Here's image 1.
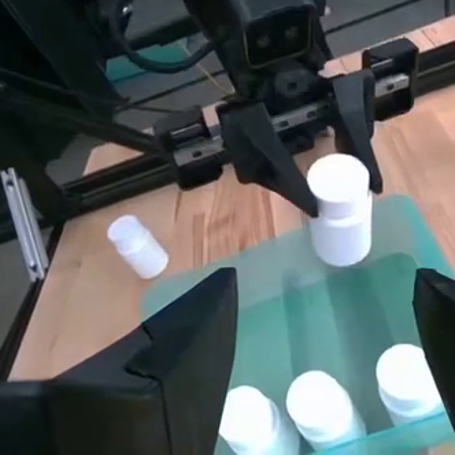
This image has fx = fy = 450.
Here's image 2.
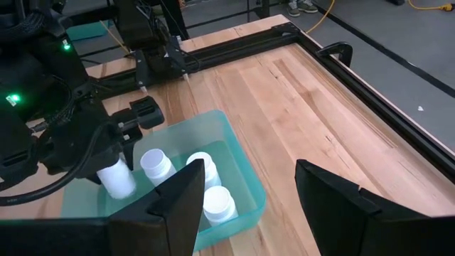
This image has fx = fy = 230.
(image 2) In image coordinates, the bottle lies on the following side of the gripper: left.
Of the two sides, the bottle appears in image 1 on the right.
